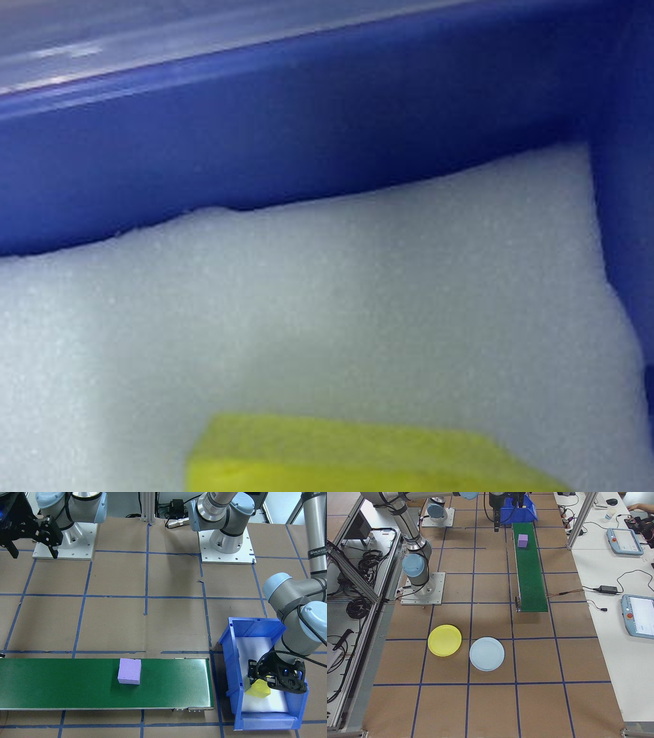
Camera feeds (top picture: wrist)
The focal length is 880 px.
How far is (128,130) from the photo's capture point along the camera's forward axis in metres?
0.17

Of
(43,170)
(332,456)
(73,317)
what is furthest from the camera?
(73,317)

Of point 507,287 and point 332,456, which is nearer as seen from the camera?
point 332,456

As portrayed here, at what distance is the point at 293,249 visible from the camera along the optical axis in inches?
7.72

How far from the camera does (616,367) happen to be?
0.20 metres

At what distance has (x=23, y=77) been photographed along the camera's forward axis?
0.15 meters

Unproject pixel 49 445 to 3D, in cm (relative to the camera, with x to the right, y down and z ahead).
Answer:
(-6.2, 4.4, 19.1)

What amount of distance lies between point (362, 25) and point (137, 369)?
8.9cm

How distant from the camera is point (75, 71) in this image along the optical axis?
155 mm

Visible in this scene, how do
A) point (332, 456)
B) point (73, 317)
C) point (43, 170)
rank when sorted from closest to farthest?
point (332, 456) < point (43, 170) < point (73, 317)

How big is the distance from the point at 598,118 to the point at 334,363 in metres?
0.08

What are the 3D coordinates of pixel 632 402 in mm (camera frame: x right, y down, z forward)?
(67, 34, 195)

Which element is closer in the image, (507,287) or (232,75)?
(232,75)

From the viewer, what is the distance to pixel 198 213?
0.20m

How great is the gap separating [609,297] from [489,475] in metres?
0.07

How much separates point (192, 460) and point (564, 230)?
0.344ft

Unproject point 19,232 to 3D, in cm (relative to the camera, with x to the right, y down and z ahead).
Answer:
(-6.7, -0.3, 19.0)

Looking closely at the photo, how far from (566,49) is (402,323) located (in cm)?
6.6

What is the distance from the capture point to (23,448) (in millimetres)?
191

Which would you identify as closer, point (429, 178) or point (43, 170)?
point (43, 170)

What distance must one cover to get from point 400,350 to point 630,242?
2.11 inches

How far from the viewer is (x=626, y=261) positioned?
7.47 inches

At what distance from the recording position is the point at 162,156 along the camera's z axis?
6.89 inches
